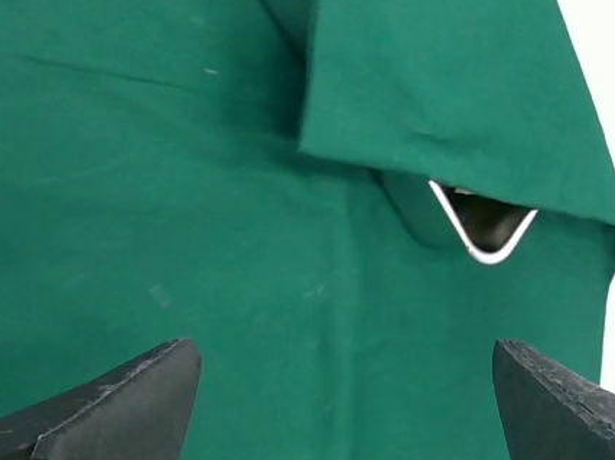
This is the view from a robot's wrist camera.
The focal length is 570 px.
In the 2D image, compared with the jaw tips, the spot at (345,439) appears lower.
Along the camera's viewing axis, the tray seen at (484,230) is 32.8 centimetres out.
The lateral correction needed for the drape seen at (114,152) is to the left.
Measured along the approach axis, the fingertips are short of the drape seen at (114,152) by 10.2 centimetres.
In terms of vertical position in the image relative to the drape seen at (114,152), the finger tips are further down.
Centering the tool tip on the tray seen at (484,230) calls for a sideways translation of 7.6 centimetres to the right.
